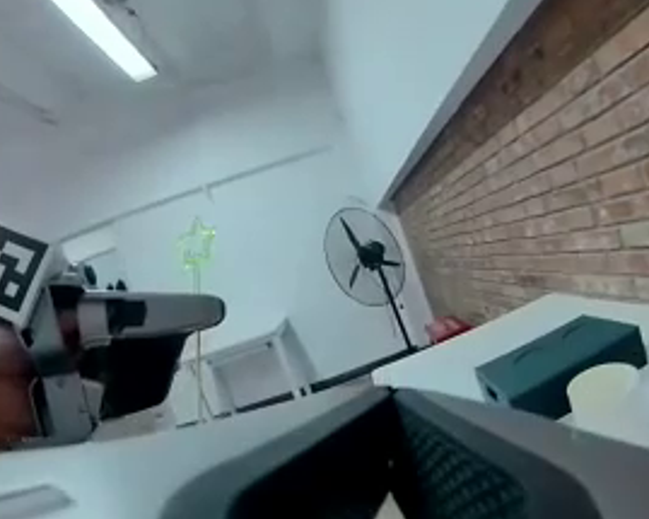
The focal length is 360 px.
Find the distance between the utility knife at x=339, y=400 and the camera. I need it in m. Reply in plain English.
I can't tell, because I don't see any utility knife.
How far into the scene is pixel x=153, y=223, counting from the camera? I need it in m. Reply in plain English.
Pixel x=153, y=223 sits about 3.42 meters away.
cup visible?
Yep.
